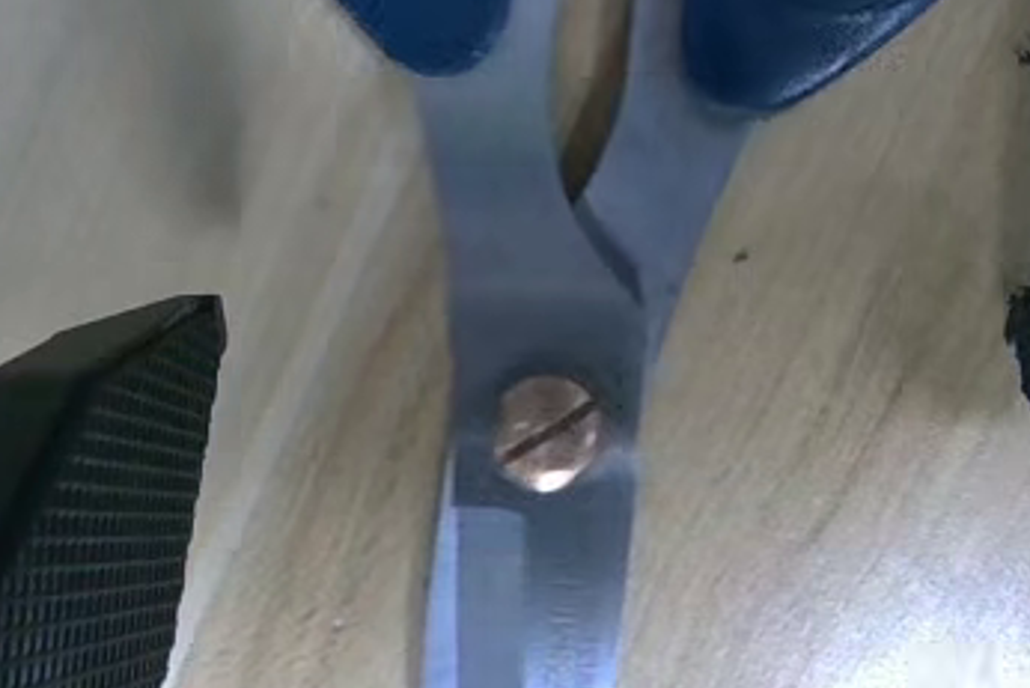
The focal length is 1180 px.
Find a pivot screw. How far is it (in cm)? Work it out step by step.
Location: (549, 430)
Edges: (547, 376), (547, 492)
Size in pixels = 492 - 376 = 116 px
Physical size ≈ 1.1 cm
Distance from the camera = focal length · physical size / size in pixels = 1180 · 1.1 / 116 = 11.2 cm
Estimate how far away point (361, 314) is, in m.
0.11
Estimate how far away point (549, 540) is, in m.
0.11
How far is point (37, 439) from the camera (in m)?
0.07
